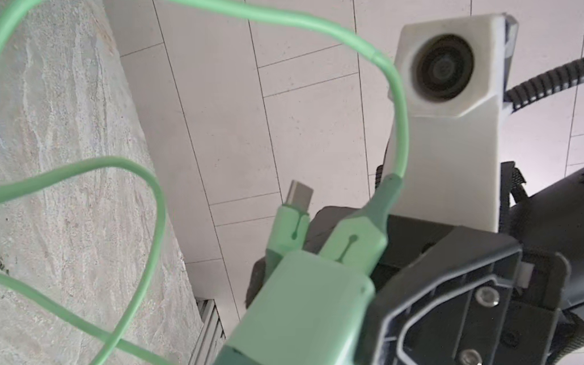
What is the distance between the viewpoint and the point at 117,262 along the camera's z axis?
390mm

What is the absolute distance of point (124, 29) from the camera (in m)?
0.508

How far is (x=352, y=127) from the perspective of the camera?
57.2 centimetres

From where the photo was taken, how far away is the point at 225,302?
26.76 inches

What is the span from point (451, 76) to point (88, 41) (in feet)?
1.256

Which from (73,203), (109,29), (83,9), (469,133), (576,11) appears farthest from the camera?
(576,11)

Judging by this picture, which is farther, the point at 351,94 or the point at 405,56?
the point at 351,94

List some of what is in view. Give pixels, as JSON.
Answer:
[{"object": "mint-green charger", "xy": [291, 342]}]

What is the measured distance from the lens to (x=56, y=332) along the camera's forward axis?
0.925 feet

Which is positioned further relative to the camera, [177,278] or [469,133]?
[177,278]

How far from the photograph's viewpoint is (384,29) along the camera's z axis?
0.527m

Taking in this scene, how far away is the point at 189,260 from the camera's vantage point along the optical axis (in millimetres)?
642

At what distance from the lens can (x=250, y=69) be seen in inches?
21.15

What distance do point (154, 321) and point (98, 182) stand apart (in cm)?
18.4

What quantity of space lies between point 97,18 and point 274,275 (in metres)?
0.446

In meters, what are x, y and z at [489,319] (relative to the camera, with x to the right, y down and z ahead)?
(0.072, 0.050, 0.153)

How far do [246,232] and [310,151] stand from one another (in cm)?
16.5

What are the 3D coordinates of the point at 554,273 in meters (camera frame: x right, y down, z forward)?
(0.102, 0.036, 0.169)
